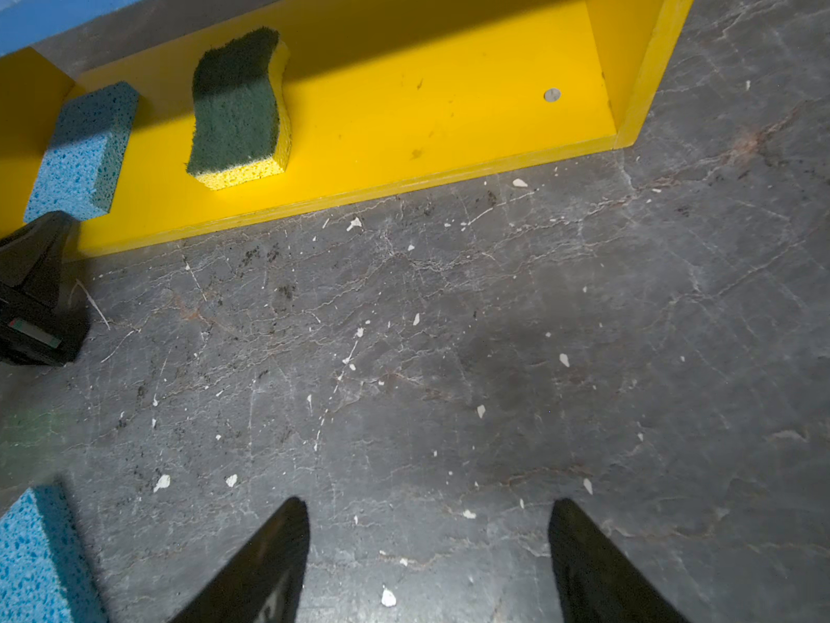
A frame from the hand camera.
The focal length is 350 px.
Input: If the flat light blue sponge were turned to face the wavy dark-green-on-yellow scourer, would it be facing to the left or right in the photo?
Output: Right
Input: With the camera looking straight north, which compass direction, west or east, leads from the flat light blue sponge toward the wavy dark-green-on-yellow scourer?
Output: East
